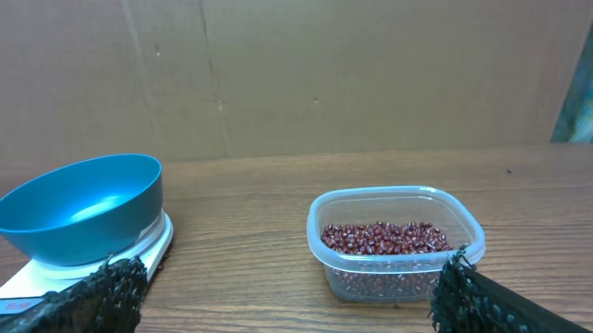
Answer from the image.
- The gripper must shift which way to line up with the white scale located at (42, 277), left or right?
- Left
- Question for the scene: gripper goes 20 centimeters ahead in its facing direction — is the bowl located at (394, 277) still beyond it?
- No
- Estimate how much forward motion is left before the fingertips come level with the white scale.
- Approx. 16.9 centimeters
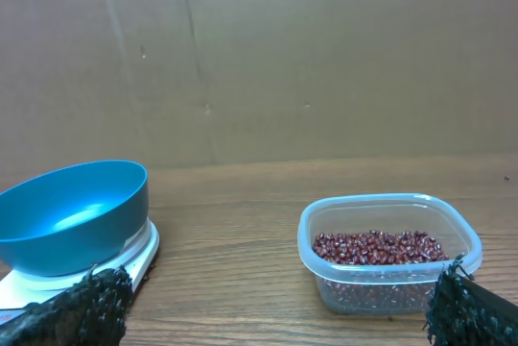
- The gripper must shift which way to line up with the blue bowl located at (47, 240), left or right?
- Left
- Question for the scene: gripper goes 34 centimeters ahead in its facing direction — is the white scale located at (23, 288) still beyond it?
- No
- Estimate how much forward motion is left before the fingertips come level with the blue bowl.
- Approx. 15.1 centimeters
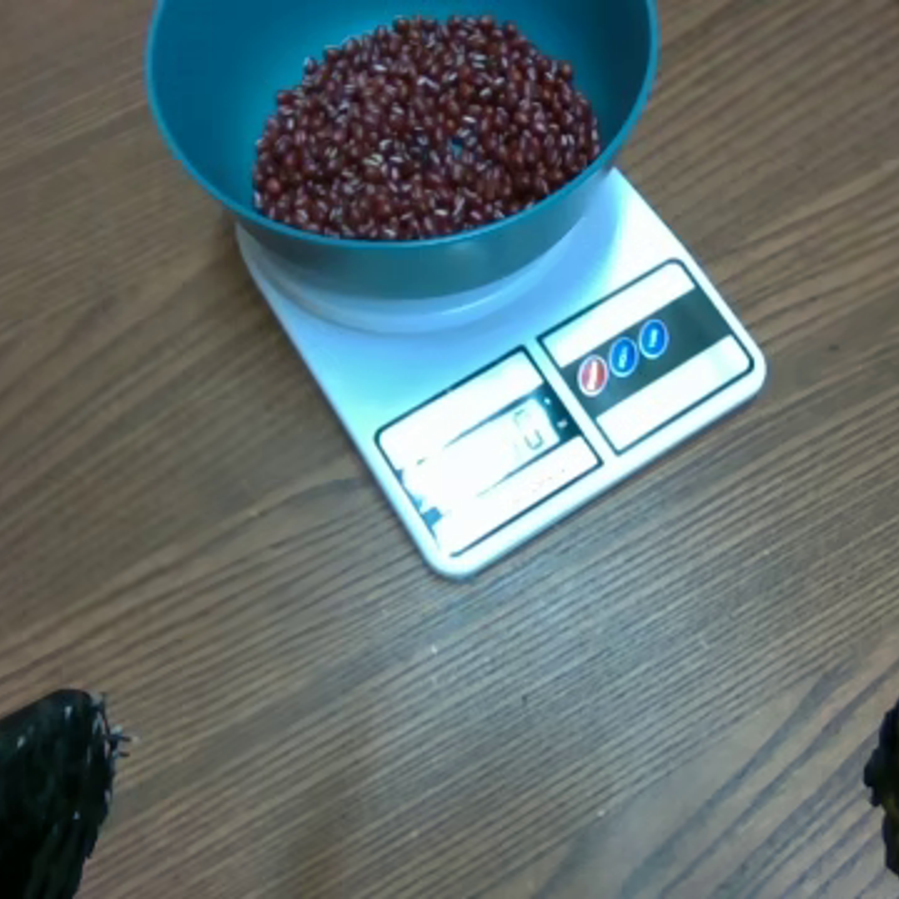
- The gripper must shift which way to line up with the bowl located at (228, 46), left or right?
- Left
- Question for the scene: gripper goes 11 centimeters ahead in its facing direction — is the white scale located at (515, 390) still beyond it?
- Yes
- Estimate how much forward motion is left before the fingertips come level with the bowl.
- Approx. 25.8 centimeters
